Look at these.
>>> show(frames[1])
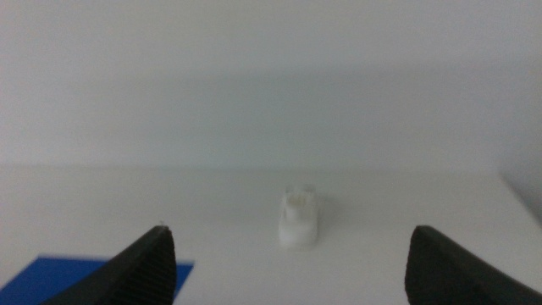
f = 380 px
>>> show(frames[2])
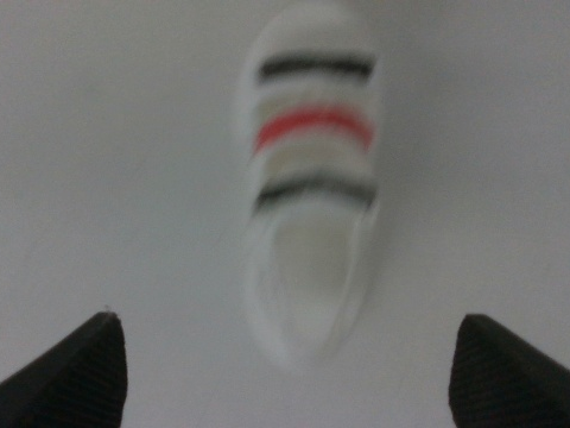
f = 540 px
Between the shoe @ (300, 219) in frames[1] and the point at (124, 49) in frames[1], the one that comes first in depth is the shoe @ (300, 219) in frames[1].
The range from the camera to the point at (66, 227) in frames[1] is 51.4 cm.
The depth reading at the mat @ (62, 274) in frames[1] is 42.8 cm.
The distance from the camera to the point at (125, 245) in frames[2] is 22.8 cm.
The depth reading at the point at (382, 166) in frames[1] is 65.4 cm.
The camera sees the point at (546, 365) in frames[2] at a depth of 9.5 cm.
